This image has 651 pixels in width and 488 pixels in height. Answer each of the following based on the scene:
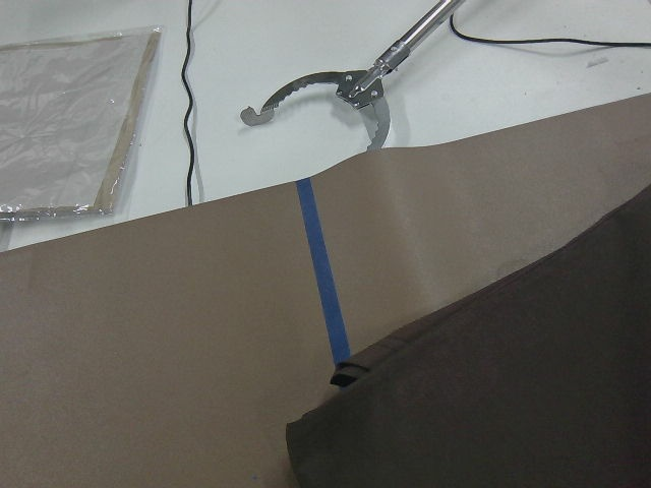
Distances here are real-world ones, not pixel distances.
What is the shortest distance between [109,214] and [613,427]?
443 millimetres

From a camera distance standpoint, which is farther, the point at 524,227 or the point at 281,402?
the point at 524,227

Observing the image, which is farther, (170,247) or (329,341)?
(170,247)

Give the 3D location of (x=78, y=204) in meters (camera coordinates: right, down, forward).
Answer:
(-0.245, -0.042, 0.468)

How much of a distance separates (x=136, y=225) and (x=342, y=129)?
0.783 feet

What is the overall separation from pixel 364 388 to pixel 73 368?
0.177 metres

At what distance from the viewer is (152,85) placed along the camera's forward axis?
21.91 inches

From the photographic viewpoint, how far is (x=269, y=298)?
287mm

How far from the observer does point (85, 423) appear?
0.266 metres

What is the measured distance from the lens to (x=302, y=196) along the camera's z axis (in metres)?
0.319

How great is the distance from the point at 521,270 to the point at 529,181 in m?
0.066

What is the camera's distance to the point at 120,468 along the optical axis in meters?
0.251

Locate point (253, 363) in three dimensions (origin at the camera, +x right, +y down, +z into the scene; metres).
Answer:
(-0.041, 0.066, 0.268)

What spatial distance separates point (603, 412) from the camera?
8.80 inches

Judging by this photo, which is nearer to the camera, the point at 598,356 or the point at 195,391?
the point at 598,356

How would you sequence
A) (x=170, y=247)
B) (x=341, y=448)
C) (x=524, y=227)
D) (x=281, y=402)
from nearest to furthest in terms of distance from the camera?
(x=341, y=448), (x=281, y=402), (x=524, y=227), (x=170, y=247)

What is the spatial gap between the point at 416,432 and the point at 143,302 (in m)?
0.182

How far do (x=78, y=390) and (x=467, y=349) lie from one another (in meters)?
0.222

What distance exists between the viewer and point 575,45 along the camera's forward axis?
0.500m

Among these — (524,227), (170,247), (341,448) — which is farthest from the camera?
(170,247)

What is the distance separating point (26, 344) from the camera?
11.65 inches

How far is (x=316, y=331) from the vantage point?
0.272 meters

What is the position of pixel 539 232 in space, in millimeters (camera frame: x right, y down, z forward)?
(128, -9, 283)
